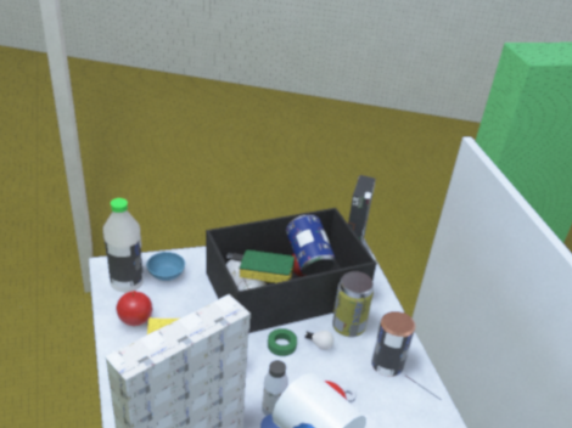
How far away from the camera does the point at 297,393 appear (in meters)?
0.757

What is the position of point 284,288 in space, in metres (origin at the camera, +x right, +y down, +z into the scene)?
(-0.003, 0.147, 1.319)

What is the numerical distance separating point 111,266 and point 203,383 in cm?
46.7

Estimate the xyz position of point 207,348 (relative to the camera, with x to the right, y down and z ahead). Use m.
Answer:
(-0.113, 0.194, 0.973)

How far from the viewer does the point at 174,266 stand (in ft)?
4.898

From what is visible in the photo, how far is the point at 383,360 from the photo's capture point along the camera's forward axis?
1266mm

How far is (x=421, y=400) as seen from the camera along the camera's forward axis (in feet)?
4.101

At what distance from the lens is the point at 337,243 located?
1534mm

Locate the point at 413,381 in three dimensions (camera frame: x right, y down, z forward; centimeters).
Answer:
(24.6, 32.5, 128.4)

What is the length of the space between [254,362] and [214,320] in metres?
0.343

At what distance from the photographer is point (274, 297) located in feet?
4.339

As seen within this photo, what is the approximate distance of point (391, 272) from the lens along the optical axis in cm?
279.1

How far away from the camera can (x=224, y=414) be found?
3.610ft

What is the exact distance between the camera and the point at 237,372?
1.063m
